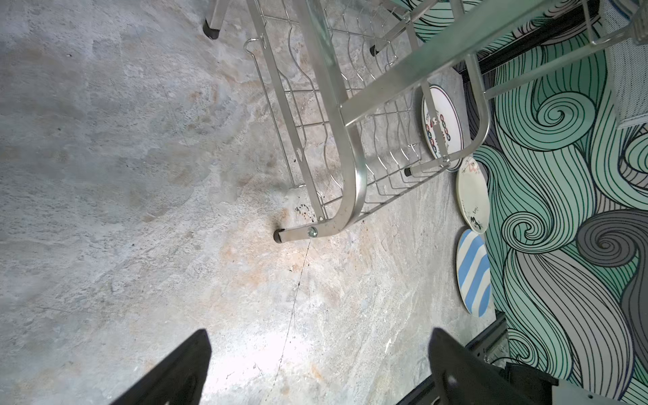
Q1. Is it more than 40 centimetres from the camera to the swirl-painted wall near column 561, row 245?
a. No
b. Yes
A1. b

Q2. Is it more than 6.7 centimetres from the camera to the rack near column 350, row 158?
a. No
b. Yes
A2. b

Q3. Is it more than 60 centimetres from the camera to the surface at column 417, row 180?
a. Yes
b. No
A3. b

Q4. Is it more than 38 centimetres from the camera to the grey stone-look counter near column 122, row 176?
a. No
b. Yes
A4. a

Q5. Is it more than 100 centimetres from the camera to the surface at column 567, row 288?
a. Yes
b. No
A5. b

